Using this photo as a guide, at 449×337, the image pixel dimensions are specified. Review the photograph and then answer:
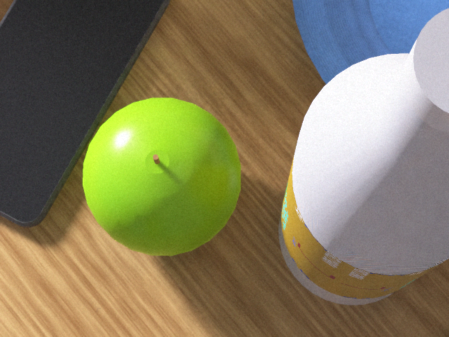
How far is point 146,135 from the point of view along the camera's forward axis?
0.509 m

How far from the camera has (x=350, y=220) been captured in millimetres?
369

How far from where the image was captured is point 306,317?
0.560 m

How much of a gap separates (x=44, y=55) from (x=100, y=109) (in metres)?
0.042

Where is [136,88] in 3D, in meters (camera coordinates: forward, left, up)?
(0.586, 0.047, 0.043)

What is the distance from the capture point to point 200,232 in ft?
1.700

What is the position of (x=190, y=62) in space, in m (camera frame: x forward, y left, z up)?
(0.588, 0.018, 0.057)

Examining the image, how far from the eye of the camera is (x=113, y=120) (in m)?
0.524

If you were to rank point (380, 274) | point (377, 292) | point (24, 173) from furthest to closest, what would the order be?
point (24, 173)
point (377, 292)
point (380, 274)

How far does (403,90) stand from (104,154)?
0.242m

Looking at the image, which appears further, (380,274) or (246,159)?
(246,159)

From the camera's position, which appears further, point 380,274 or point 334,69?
point 334,69

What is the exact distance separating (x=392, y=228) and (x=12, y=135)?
271mm

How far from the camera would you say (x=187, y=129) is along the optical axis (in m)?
0.512

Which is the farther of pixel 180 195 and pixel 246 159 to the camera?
pixel 246 159

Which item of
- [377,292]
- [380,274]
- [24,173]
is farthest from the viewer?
[24,173]

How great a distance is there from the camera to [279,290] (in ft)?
1.848

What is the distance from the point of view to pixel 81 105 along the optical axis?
0.576 meters

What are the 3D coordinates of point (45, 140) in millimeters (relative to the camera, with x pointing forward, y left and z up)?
(572, 93, 15)

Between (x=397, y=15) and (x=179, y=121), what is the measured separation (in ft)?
0.488

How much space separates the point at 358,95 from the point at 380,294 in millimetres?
171

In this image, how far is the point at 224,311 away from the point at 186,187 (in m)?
0.088

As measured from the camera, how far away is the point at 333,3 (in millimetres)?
581
